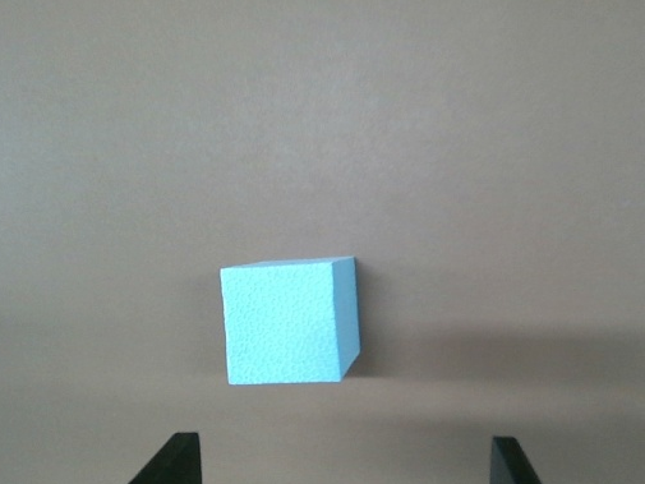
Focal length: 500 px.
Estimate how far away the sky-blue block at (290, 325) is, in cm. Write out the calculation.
Physical size ≈ 6.1 cm
Edge pixels: (287, 260), (294, 382)
Size in the image = sqrt((294 - 287)^2 + (382 - 260)^2) = 122 px
Distance = focal length * physical size / size in the image = 500 * 6.1 / 122 = 25.0 cm
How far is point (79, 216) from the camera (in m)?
0.32
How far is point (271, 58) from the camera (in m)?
0.30
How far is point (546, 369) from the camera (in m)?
0.29
